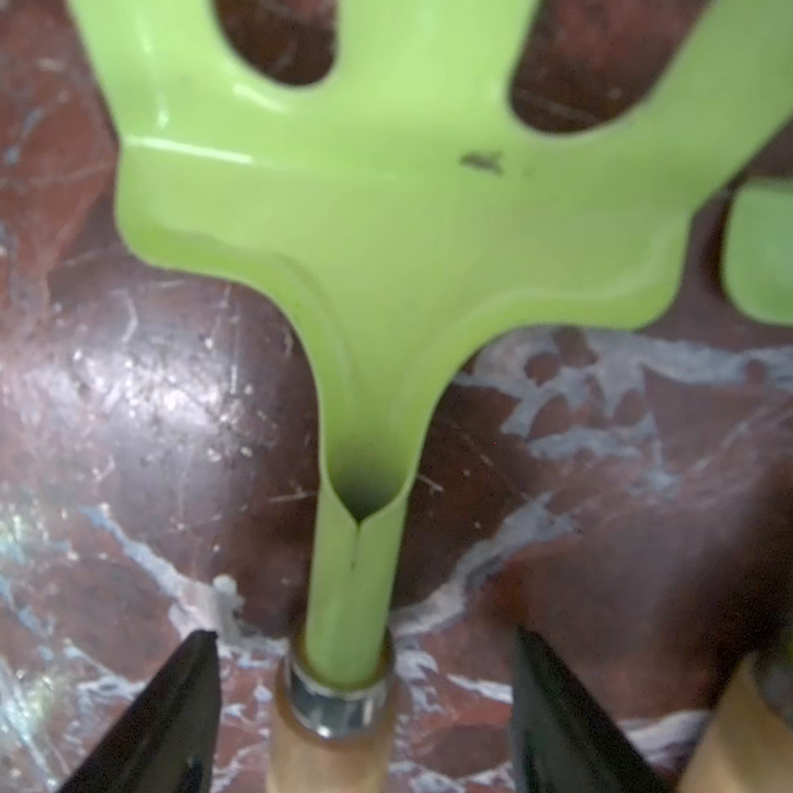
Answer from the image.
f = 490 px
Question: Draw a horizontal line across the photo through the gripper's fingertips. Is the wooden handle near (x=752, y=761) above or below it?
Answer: Below.

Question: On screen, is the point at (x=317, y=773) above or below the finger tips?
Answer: Below.

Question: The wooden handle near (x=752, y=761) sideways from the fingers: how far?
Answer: 6.8 centimeters to the right.

